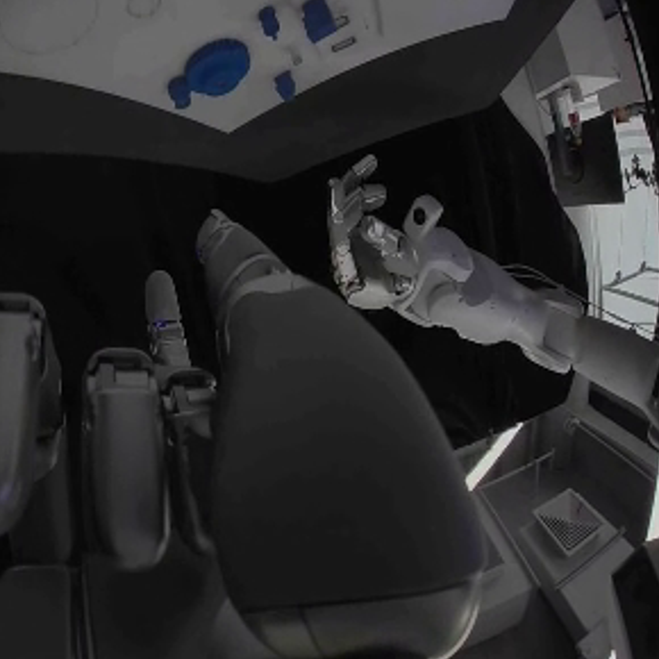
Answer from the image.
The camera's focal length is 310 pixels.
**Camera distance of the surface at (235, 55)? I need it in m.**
Roughly 0.218 m

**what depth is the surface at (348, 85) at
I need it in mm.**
Roughly 381 mm

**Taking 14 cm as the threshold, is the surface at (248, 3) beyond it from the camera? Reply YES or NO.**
YES

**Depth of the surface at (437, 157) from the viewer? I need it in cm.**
Roughly 118.7 cm

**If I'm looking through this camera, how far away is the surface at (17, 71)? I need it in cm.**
Roughly 10.1 cm

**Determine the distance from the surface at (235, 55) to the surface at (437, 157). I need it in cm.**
Roughly 116.5 cm

